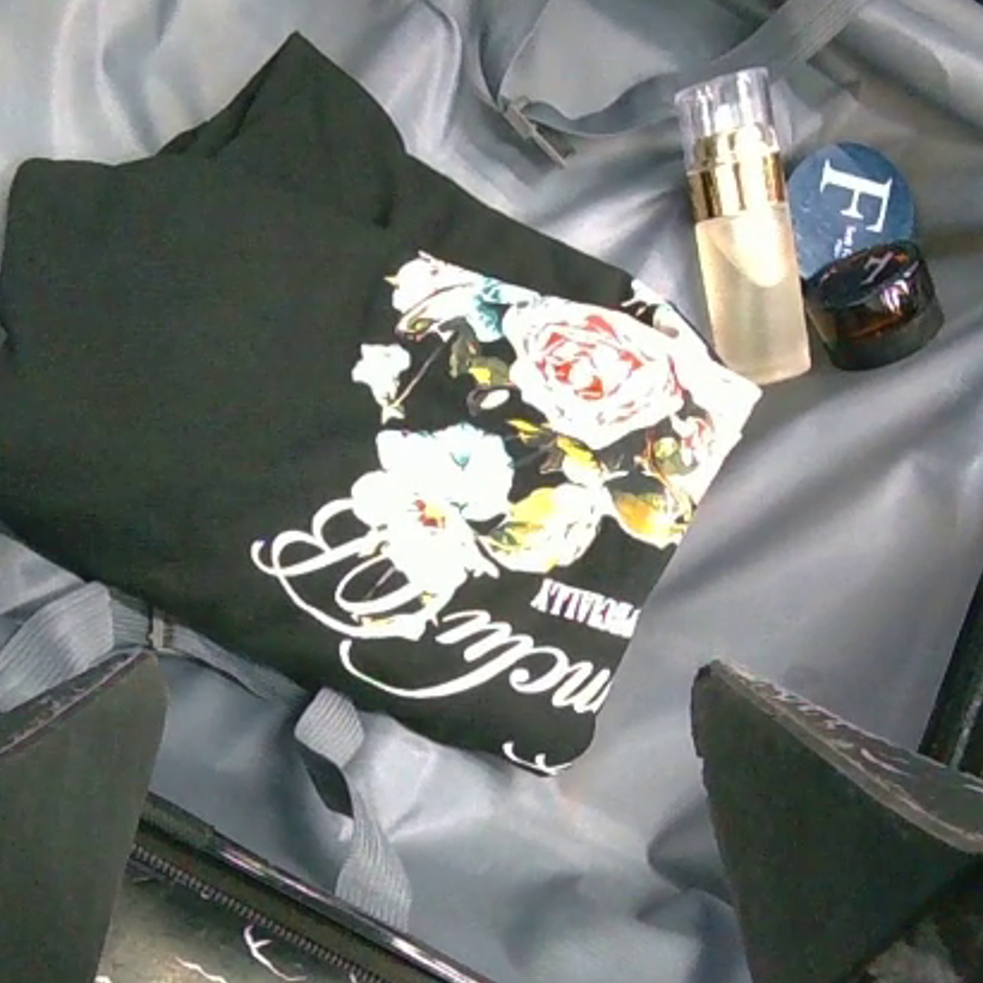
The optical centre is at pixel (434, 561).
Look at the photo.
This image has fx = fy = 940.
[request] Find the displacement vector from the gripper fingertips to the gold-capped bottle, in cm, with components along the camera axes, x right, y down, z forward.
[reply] (12.1, -17.1, 21.6)
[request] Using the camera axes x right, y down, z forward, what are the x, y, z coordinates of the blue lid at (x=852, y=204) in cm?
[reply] (17.7, -15.1, 39.0)
